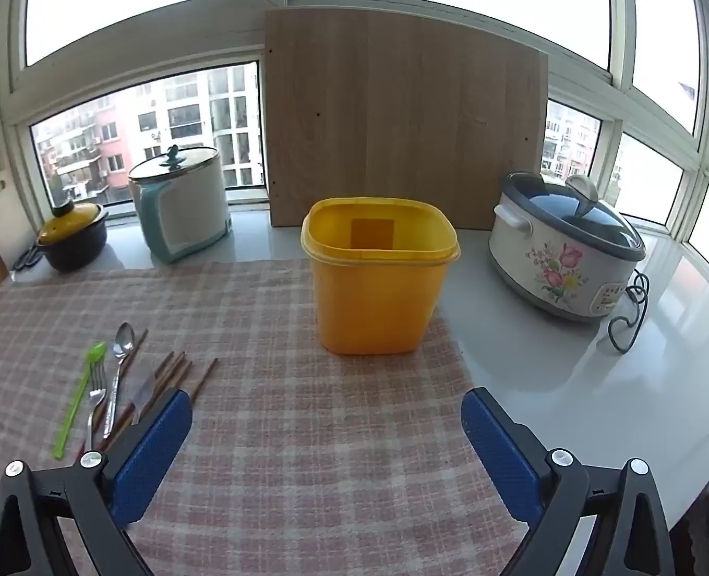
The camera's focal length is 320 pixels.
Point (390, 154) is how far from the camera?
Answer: ~534 mm
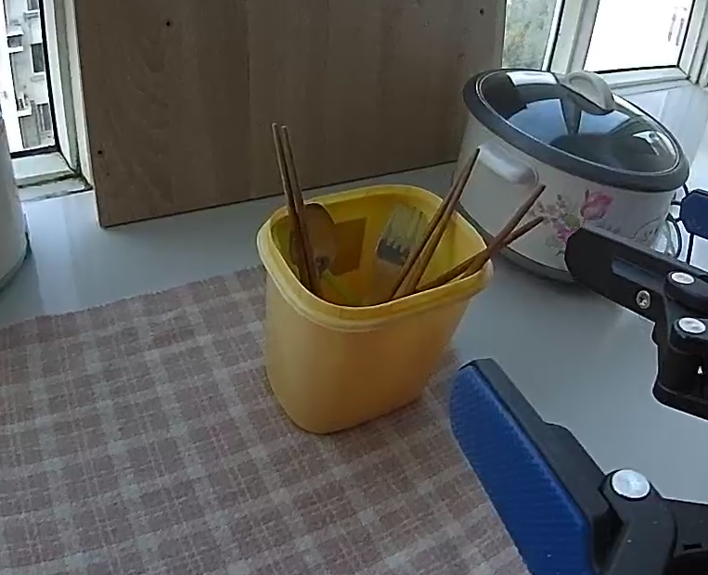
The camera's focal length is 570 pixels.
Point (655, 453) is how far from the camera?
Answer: ~446 mm
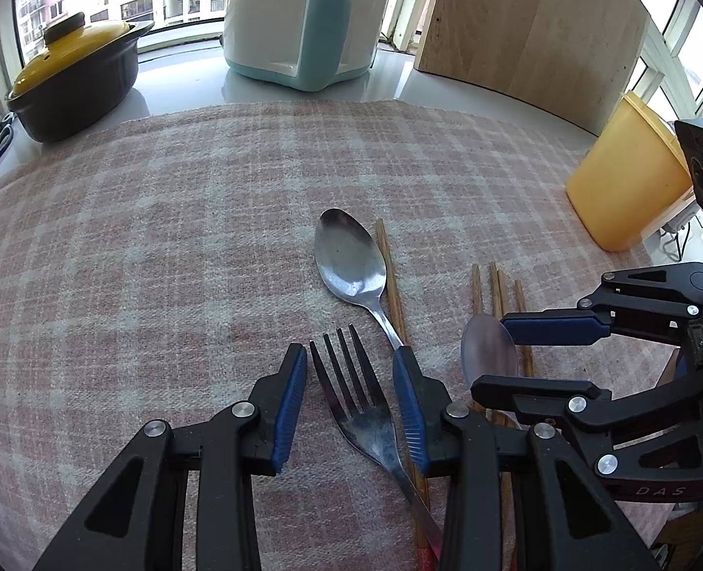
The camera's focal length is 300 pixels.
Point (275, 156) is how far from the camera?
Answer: ~181 mm
